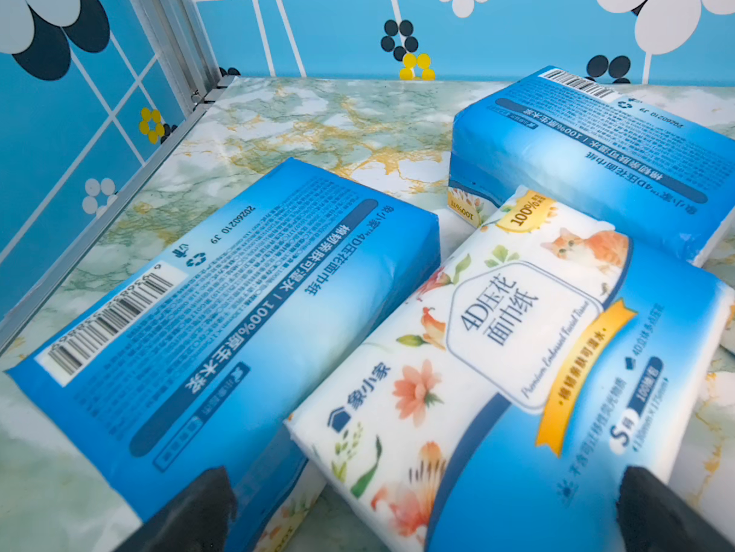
Which direction, right or left, would you tug the pale blue pack near [173, 378] to get it nearer the middle of the image? Right.
If I nudge the pale blue pack near [173, 378] closer to the floral pack near [523, 383], which way does it travel in the photo, left or right? Right.
